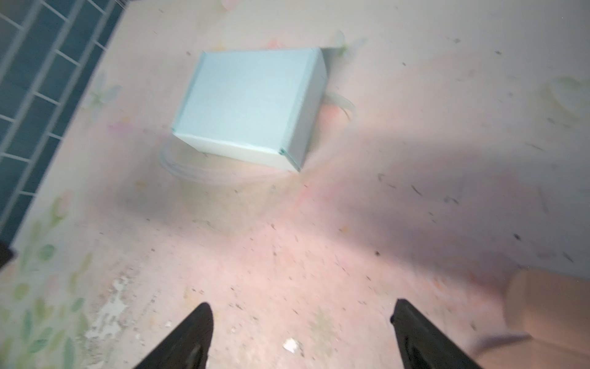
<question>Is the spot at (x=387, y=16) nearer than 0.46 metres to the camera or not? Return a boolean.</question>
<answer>true</answer>
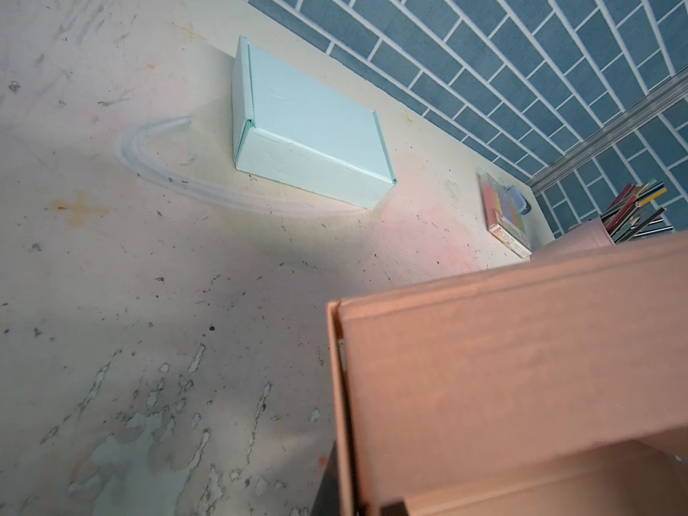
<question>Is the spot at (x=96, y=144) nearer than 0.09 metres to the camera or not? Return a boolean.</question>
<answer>false</answer>
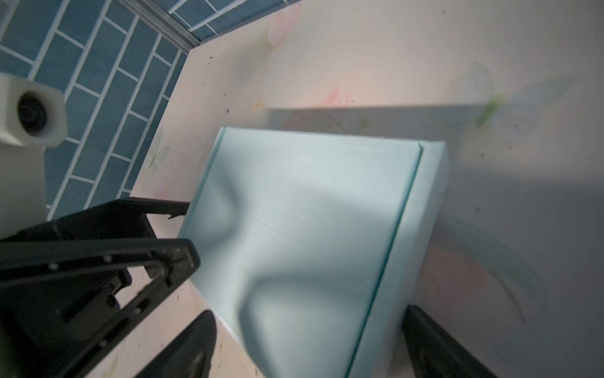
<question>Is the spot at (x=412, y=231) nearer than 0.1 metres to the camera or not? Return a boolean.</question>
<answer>true</answer>
